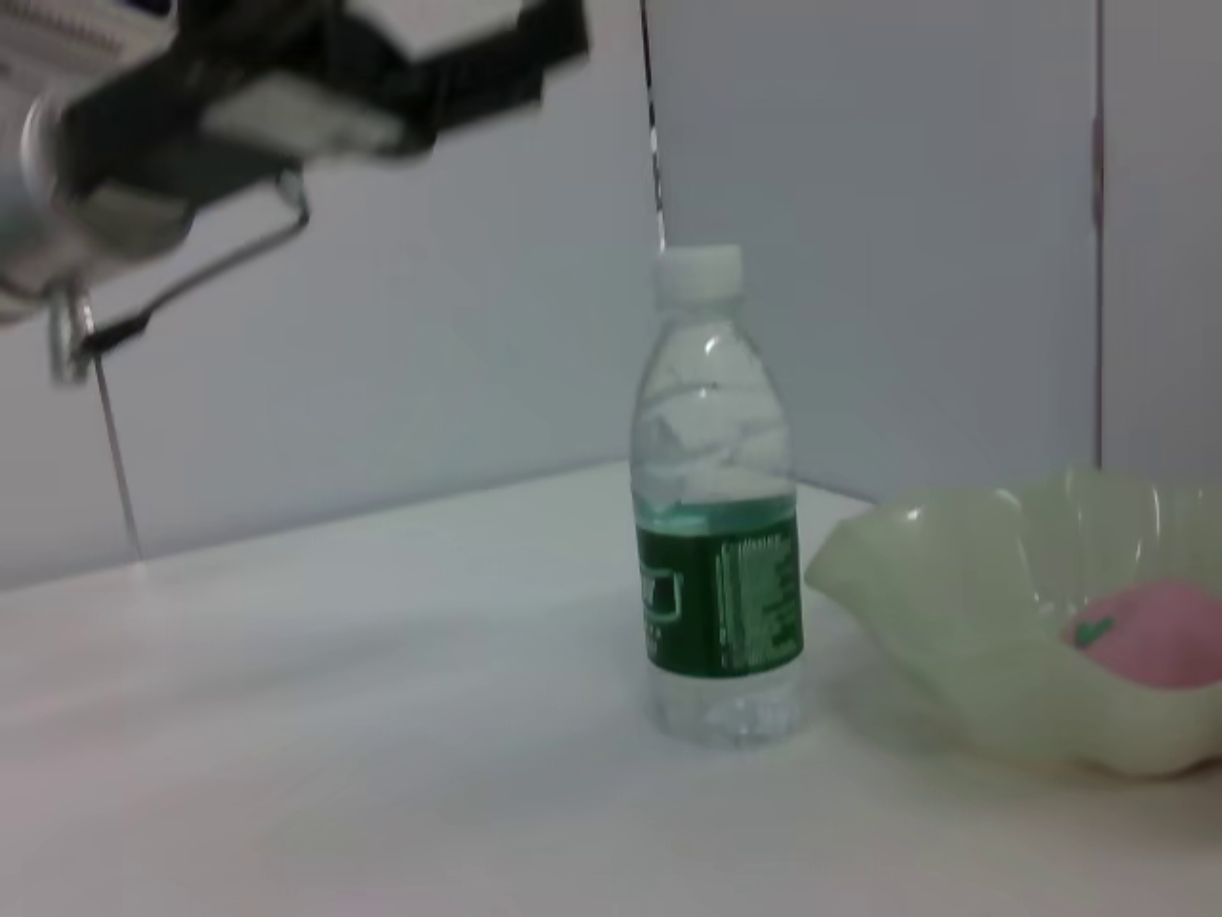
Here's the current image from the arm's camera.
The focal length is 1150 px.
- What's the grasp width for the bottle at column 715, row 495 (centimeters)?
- Around 5.7 centimeters across.
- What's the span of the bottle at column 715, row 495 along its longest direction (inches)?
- It comes to about 7.0 inches.
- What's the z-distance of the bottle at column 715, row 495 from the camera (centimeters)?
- The depth is 39.9 centimeters.
